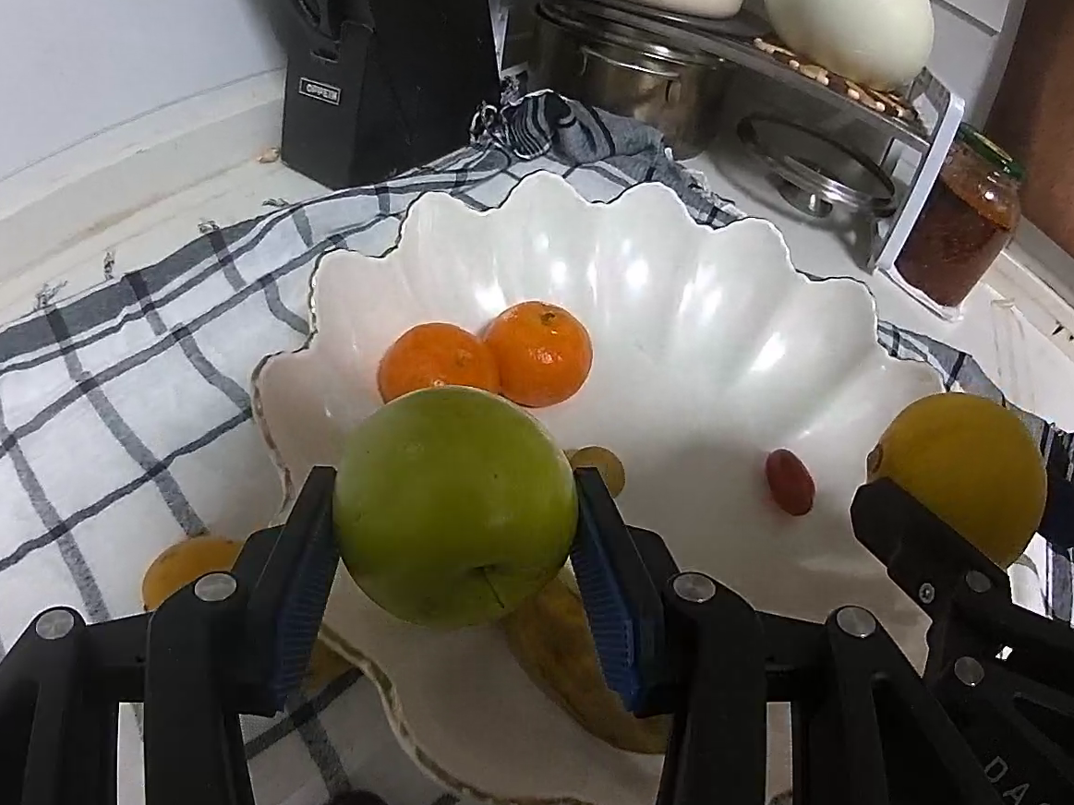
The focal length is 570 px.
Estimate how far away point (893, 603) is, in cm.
15.3
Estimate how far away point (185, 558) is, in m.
0.161
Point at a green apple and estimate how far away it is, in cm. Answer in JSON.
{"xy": [457, 498], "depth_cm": 9.2}
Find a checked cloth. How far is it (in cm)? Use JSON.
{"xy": [21, 468], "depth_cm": 20.4}
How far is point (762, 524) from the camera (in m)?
0.211
